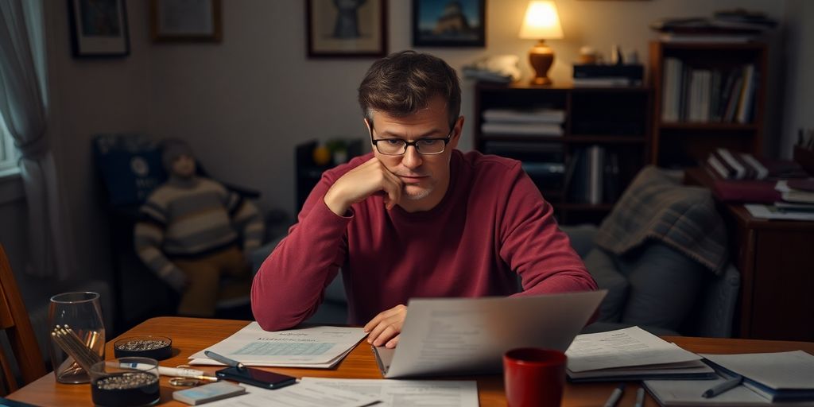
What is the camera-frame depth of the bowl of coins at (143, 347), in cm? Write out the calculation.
Opposite edges: (113, 345), (173, 349)
Actual size across the view ≈ 9.9 cm
Apparent size = √((173 - 113)² + (349 - 345)²) = 60 px
Focal length ≈ 830 px
Depth = focal length · actual size / apparent size = 830 · 9.9 / 60 = 136.9 cm
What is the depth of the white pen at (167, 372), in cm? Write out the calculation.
Opposite edges: (118, 365), (216, 377)
Actual size across the view ≈ 15.0 cm
Apparent size = √((216 - 118)² + (377 - 365)²) = 99 px
Depth = focal length · actual size / apparent size = 830 · 15.0 / 99 = 125.8 cm
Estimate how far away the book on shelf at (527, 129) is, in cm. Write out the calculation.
Opposite edges: (481, 129), (563, 130)
Actual size across the view ≈ 37.0 cm
Apparent size = √((563 - 481)² + (130 - 129)²) = 82 px
Depth = focal length · actual size / apparent size = 830 · 37.0 / 82 = 374.5 cm
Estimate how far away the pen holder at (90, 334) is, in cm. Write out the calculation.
Opposite edges: (79, 291), (78, 384)
Actual size across the view ≈ 14.2 cm
Apparent size = √((79 - 78)² + (384 - 291)²) = 93 px
Depth = focal length · actual size / apparent size = 830 · 14.2 / 93 = 126.7 cm
